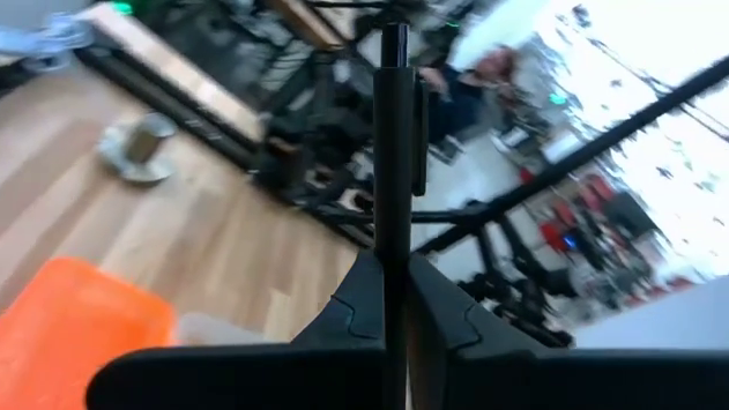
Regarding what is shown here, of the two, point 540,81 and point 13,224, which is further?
point 540,81

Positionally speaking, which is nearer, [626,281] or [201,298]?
[201,298]

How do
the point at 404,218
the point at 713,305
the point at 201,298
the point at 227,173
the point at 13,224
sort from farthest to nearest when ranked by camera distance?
the point at 713,305, the point at 227,173, the point at 201,298, the point at 13,224, the point at 404,218

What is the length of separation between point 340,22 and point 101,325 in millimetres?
1606

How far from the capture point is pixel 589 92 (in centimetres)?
399.7

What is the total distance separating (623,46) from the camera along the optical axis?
3.68 metres

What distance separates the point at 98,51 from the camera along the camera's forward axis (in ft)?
1.85

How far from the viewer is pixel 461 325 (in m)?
0.07

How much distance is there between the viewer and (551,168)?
70.6 centimetres

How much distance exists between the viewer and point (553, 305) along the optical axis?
0.85 meters

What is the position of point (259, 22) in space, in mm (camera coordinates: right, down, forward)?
(-743, -1290, 2645)

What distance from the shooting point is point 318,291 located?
0.66 metres

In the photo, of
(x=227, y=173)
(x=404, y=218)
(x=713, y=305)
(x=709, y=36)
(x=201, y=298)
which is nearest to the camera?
(x=404, y=218)

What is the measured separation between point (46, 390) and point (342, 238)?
54.0 centimetres

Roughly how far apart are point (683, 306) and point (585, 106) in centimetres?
265.5

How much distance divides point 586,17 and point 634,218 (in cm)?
210.5

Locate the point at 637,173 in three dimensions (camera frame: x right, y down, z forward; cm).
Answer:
(265.3, -30.3, 359.1)

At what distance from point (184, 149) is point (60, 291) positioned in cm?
30.5

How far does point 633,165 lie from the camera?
363.3 centimetres

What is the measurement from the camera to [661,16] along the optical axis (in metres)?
3.49

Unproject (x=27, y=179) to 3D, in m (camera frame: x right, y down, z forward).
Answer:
(-0.374, -0.028, 0.412)

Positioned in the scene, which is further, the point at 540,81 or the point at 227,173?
the point at 540,81

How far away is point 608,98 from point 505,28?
1329 mm
